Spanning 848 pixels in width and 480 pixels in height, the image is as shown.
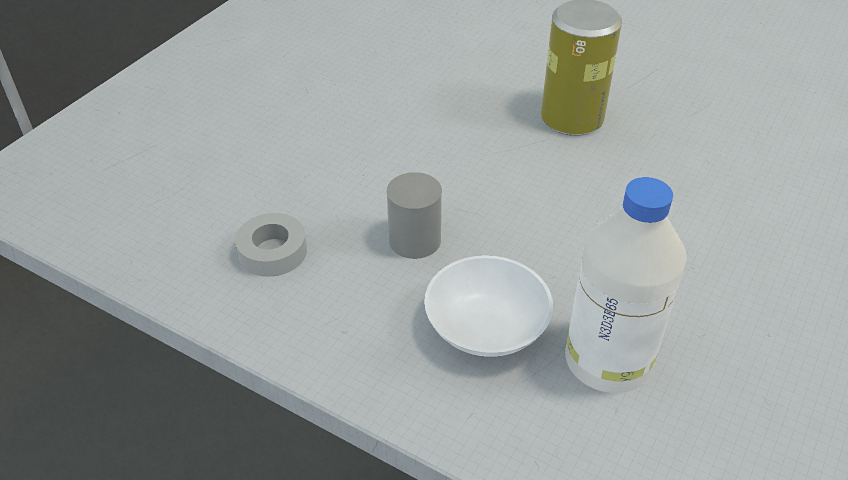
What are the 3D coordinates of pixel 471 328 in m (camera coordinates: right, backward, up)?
(0.038, -0.680, -0.071)

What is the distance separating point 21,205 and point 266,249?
0.256 meters

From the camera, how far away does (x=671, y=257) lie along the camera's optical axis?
557 millimetres

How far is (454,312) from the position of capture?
69.1cm

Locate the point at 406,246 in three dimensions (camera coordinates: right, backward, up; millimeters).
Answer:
(-15, -732, -6)

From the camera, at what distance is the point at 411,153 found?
2.776ft

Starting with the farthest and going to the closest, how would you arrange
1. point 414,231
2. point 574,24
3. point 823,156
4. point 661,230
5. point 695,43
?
point 695,43 > point 823,156 > point 574,24 > point 414,231 > point 661,230

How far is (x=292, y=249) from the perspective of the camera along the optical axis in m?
0.723

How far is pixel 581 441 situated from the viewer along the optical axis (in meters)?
0.610

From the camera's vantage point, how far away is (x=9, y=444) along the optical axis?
160.9 cm

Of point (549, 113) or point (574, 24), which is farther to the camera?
point (549, 113)

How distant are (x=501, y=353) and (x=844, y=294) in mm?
308

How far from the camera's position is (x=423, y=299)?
708 mm

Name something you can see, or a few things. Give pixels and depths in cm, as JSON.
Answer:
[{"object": "bowl", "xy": [488, 305], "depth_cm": 69.7}]

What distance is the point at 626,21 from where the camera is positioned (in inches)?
40.41

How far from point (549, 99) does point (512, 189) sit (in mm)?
111

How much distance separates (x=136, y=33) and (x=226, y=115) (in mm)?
1977

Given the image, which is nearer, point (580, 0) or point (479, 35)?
point (580, 0)
